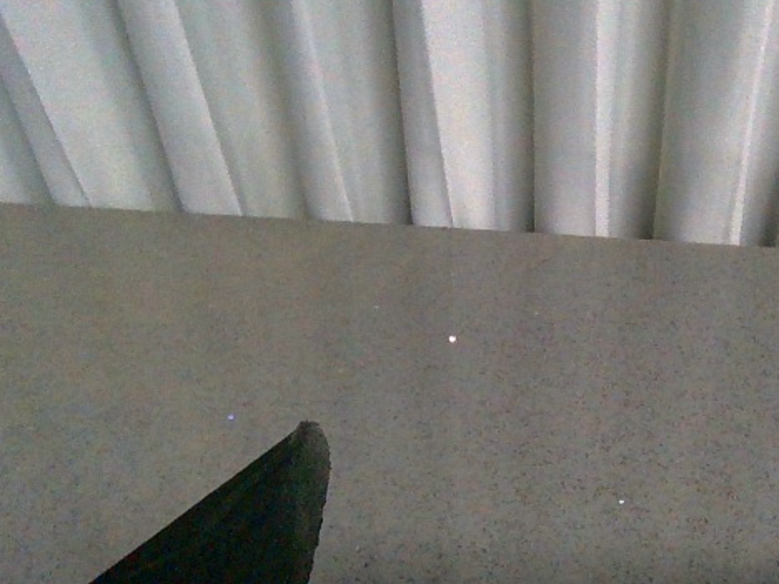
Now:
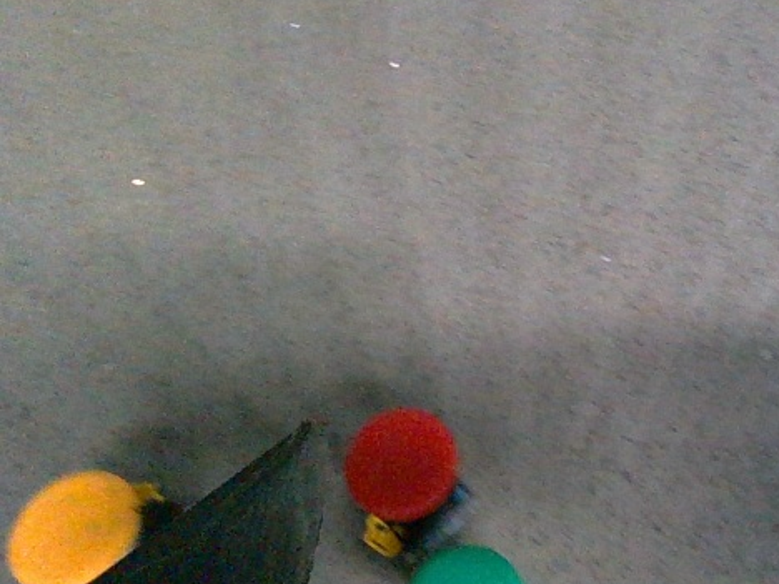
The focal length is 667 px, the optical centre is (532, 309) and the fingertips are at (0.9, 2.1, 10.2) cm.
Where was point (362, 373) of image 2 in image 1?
out of view
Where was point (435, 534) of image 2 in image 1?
out of view
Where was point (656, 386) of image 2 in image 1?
out of view
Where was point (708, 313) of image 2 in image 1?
[716, 555]
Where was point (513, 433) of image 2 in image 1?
out of view
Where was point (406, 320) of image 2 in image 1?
[437, 545]
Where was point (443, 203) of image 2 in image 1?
[480, 447]
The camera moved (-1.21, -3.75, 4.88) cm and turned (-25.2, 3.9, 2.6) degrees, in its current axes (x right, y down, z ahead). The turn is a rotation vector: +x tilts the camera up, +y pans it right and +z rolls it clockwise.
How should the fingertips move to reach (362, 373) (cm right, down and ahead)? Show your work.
In image 1: out of view, so can't triangulate
Depth ≈ 29.4 cm
Right of the camera = (x - centre x) · depth / focal length = (362 - 532) · 29.4 / 667 = -7.5 cm
Down from the camera = (y - centre y) · depth / focal length = (373 - 309) · 29.4 / 667 = 2.8 cm
Offset = (right, down, depth) - fingertips = (-7.5, 2.8, 29.4) - (0.9, 2.1, 10.2) = (-8.4, 0.7, 19.2) cm
Between the fingers? no
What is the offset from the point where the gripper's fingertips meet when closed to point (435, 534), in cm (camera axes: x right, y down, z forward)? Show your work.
In image 1: out of view, so can't triangulate
Depth ≈ 22.3 cm
Right of the camera = (x - centre x) · depth / focal length = (435 - 532) · 22.3 / 667 = -3.2 cm
Down from the camera = (y - centre y) · depth / focal length = (534 - 309) · 22.3 / 667 = 7.5 cm
Offset = (right, down, depth) - fingertips = (-3.2, 7.5, 22.3) - (0.9, 2.1, 10.2) = (-4.1, 5.4, 12.1) cm
Between the fingers? no
